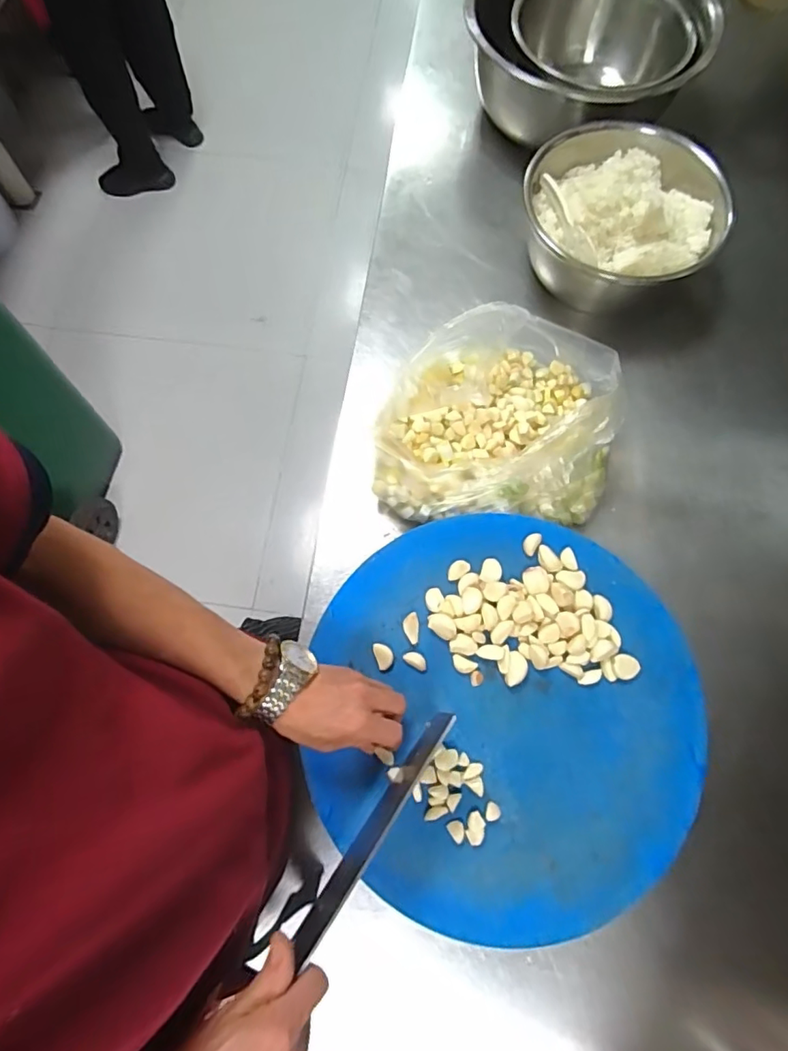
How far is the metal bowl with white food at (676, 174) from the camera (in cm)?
74.3
